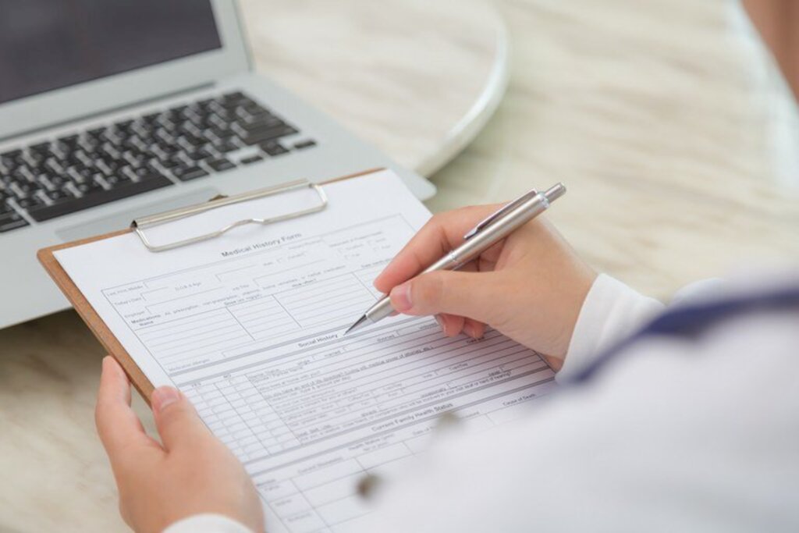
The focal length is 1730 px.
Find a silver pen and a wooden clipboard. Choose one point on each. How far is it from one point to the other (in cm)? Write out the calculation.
Silver pen: pixel (477, 242), depth ≈ 104.5 cm
Wooden clipboard: pixel (94, 314), depth ≈ 103.7 cm
Offset across the image ≈ 23.4 cm
Depth offset = 104.5 - 103.7 = 0.8 cm
Total distance = √(offset across the image² + depth offset²) = √(23.4² + 0.8²) = 23.4 cm
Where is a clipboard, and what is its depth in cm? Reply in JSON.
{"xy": [141, 232], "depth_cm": 110.0}
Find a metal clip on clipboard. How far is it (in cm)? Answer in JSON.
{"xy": [223, 202], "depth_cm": 113.1}
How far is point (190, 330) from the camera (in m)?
1.036
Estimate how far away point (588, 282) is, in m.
1.031
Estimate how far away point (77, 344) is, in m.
1.131
